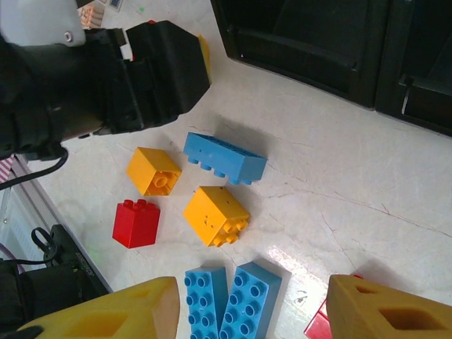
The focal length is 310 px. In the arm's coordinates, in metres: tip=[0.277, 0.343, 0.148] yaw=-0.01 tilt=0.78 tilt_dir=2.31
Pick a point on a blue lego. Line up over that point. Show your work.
Blue lego: at (230, 160)
Where the gripper would land: (364, 243)
Error right in the picture ≈ -0.087 m
Error up in the picture ≈ 0.059 m
Picture right, in the arm's axes = (cos(yaw), sin(yaw)) = (cos(-0.01), sin(-0.01)) = (1.000, -0.010)
Picture up, in the arm's axes = (-sin(yaw), cos(yaw)) = (0.010, 1.000)
Move = error right × picture right + error up × picture up = -0.087 × (1.000, -0.010) + 0.059 × (0.010, 1.000) = (-0.086, 0.060) m
Target = tip + move = (0.277, 0.343) + (-0.086, 0.060) = (0.191, 0.403) m
Distance to move = √((-0.086)² + 0.060²) = 0.105 m
Lined up already (within 0.02 m)? 0.105 ≥ 0.02, so no
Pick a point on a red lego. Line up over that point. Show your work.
Red lego: at (136, 219)
Where the gripper would land: (364, 243)
Error right in the picture ≈ -0.210 m
Error up in the picture ≈ 0.013 m
Picture right, in the arm's axes = (cos(yaw), sin(yaw)) = (cos(-0.01), sin(-0.01)) = (1.000, -0.010)
Picture up, in the arm's axes = (-sin(yaw), cos(yaw)) = (0.010, 1.000)
Move = error right × picture right + error up × picture up = -0.210 × (1.000, -0.010) + 0.013 × (0.010, 1.000) = (-0.210, 0.015) m
Target = tip + move = (0.277, 0.343) + (-0.210, 0.015) = (0.067, 0.358) m
Distance to move = √((-0.210)² + 0.015²) = 0.211 m
Lined up already (within 0.02 m)? 0.211 ≥ 0.02, so no
